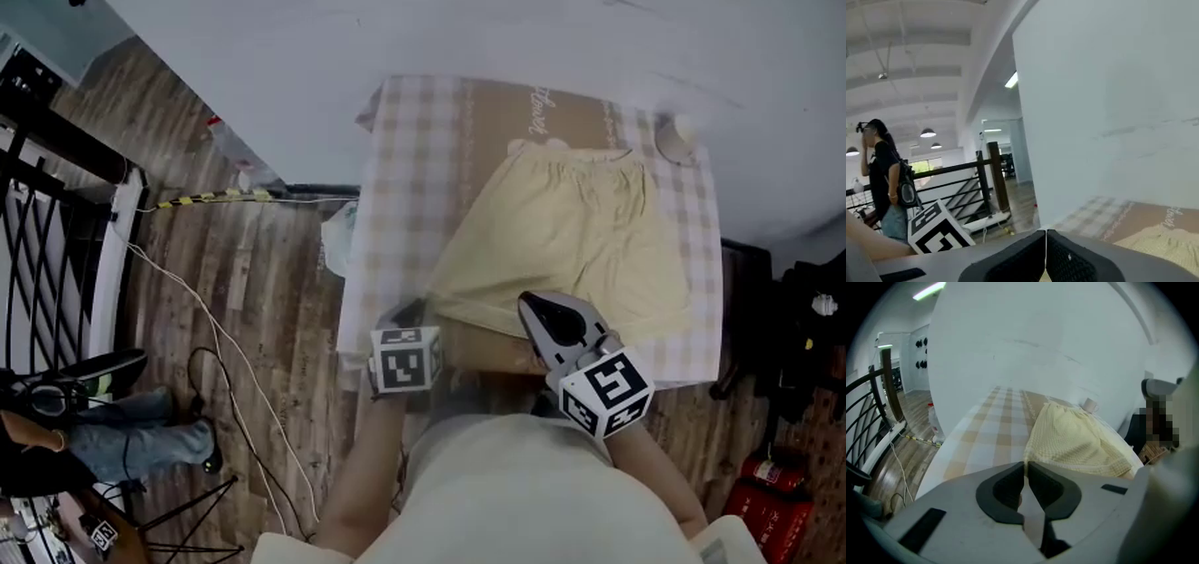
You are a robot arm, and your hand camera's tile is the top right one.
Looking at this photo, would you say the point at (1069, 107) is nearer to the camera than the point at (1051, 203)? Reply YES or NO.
YES
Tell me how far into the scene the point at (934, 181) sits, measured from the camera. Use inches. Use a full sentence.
The estimated depth of the point at (934, 181) from the camera is 83.3 inches.
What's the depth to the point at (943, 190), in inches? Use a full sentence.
From where the picture was taken, the point at (943, 190) is about 86.2 inches away.
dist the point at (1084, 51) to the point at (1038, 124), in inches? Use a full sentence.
The segment joining the point at (1084, 51) and the point at (1038, 124) has a length of 20.3 inches.
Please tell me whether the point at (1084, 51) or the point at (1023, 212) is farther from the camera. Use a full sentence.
Comparing the point at (1084, 51) with the point at (1023, 212), the object at greater depth is the point at (1023, 212).
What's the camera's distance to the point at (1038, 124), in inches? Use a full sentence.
The photo places the point at (1038, 124) at a depth of 36.5 inches.
